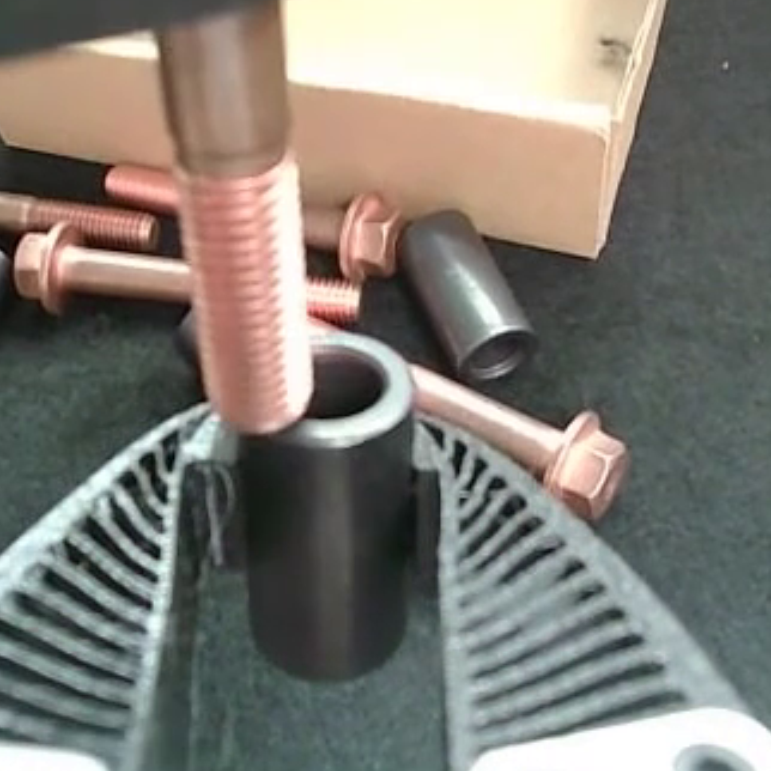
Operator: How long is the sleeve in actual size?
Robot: Looks like 3.8 centimetres.
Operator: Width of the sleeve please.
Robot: My estimate is 1.9 centimetres.
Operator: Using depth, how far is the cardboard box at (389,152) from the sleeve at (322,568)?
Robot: I get 12.9 centimetres.
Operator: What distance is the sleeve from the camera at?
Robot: I'd say 11.5 centimetres.
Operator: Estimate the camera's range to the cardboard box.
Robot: It's 23.1 centimetres away.
